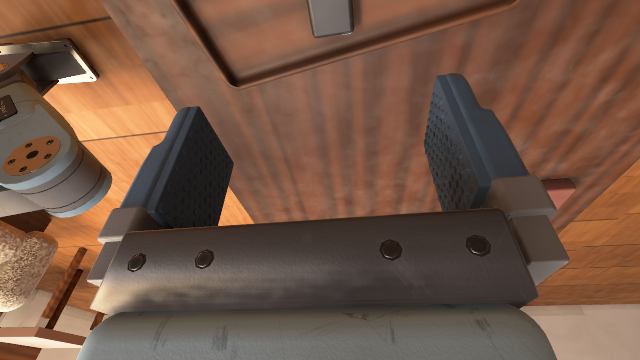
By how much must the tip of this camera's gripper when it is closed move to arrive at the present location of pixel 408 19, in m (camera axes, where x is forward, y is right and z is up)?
(0.205, 0.104, 0.162)

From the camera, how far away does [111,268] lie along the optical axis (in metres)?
0.071

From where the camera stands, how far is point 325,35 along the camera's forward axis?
336 millimetres

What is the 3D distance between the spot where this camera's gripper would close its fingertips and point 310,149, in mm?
388

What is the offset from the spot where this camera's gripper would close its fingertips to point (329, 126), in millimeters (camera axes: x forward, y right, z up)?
(342, 16, 64)

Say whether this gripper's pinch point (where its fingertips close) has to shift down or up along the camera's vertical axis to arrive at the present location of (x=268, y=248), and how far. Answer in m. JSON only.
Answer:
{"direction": "down", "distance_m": 0.040}

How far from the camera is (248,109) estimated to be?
0.447m

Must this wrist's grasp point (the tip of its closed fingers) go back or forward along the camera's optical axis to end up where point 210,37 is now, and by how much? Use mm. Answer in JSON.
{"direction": "forward", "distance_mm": 225}

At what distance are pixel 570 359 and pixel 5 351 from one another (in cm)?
426.6

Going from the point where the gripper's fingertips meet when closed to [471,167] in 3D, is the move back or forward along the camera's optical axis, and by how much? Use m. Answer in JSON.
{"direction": "back", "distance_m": 0.048}

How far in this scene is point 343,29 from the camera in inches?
12.96

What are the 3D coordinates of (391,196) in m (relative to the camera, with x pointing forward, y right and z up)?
(0.630, 0.156, -0.036)

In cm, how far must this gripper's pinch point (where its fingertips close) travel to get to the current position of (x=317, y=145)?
38.0

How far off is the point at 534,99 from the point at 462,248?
0.480 meters

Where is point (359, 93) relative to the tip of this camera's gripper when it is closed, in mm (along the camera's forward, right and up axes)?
(291, 58, 102)

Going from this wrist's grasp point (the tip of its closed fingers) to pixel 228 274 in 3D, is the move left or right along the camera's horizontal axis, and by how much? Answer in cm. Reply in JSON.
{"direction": "left", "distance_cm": 2.0}

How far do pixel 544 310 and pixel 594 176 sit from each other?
10.101 ft

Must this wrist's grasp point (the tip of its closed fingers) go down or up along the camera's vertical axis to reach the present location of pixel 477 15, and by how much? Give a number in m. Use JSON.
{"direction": "up", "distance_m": 0.156}

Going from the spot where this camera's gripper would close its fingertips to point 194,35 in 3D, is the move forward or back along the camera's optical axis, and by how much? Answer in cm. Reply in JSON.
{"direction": "forward", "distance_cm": 20.8}

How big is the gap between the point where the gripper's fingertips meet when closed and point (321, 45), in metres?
0.273
